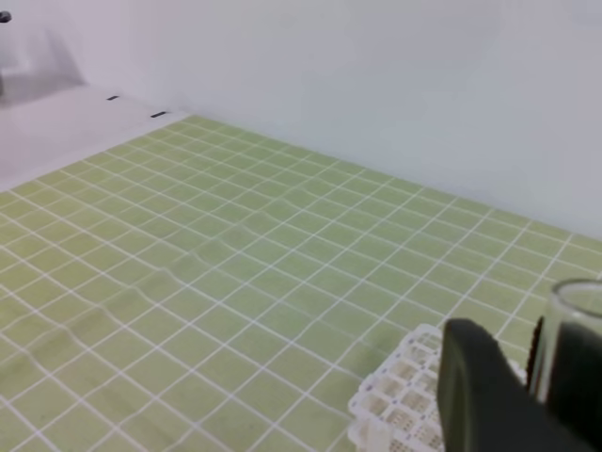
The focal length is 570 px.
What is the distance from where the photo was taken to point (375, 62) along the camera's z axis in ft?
2.43

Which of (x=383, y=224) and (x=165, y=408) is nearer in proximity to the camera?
(x=165, y=408)

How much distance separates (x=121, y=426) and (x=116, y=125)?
68.8 centimetres

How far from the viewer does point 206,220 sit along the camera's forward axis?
2.319 ft

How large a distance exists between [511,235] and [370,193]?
18.4cm

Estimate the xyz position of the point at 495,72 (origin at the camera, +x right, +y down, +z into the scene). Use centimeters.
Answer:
(22.9, -19.0, 64.6)

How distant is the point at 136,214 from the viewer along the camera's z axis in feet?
2.38

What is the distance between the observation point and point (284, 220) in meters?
0.70

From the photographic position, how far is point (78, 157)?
88.1cm

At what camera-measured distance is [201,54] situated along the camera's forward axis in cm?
94.8

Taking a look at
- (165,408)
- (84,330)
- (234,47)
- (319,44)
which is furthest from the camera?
(234,47)

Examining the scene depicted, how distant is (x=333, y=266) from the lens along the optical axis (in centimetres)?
61.6

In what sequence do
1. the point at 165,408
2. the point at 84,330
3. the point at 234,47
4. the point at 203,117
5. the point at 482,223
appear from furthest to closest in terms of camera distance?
the point at 203,117 → the point at 234,47 → the point at 482,223 → the point at 84,330 → the point at 165,408

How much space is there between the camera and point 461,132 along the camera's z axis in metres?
0.71

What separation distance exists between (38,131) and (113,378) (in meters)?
0.67

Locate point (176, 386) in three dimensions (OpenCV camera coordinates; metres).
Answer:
(-0.095, 0.120, 0.477)

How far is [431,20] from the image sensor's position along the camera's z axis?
0.67 m

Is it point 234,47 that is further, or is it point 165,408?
point 234,47

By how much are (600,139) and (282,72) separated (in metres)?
0.44

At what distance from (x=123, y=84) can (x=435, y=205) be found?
70.7cm

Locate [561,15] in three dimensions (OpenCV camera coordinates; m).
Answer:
(0.271, -0.227, 0.577)

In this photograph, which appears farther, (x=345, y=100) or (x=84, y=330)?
(x=345, y=100)

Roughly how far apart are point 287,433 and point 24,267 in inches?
14.55
